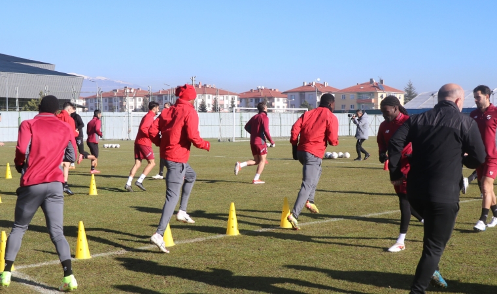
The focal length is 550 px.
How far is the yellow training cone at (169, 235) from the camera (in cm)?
718.0
